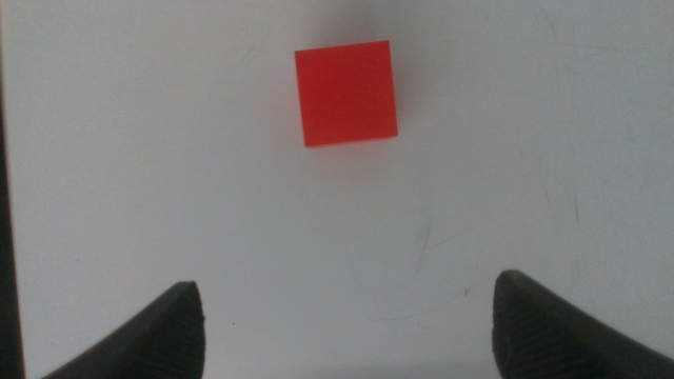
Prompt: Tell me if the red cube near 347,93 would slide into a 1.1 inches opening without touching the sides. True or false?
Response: false

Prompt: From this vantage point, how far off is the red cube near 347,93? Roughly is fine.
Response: about 10 inches

